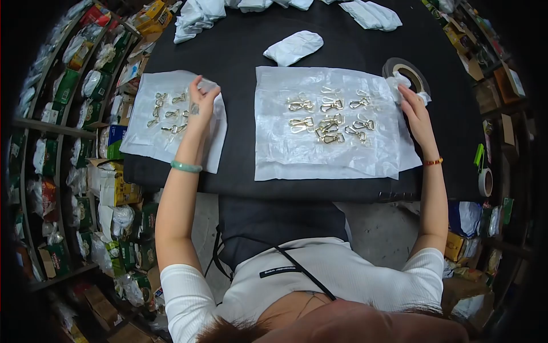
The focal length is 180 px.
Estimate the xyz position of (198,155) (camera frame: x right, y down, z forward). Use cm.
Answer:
(-13.4, -4.3, 29.4)

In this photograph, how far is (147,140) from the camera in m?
0.358

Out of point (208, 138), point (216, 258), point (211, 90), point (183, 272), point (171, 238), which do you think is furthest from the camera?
point (216, 258)

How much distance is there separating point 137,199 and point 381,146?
1.283 m

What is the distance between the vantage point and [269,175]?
32.1 cm

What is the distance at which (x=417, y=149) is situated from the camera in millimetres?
268

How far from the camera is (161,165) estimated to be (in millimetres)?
364

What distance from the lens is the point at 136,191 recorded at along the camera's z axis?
0.884 metres

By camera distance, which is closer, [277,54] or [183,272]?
[183,272]

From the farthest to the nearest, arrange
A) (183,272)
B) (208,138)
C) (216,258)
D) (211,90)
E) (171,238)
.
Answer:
(216,258) → (208,138) → (211,90) → (171,238) → (183,272)

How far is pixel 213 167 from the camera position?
0.347m

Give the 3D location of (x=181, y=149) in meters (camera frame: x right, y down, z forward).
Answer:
(-0.159, -0.051, 0.272)

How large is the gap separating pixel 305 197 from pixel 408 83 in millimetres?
353

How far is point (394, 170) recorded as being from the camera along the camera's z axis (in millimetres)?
274

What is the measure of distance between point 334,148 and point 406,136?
180 millimetres

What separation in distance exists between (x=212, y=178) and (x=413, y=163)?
0.408m

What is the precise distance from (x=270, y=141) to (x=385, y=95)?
0.273 meters

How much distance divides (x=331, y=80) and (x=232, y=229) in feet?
1.373

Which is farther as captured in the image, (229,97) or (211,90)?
(229,97)

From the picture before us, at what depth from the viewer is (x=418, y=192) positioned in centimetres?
30.3

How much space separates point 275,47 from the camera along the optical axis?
0.319m

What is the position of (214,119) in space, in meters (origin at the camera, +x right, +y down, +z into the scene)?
(-0.126, -0.127, 0.342)

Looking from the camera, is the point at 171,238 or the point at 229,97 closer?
the point at 171,238
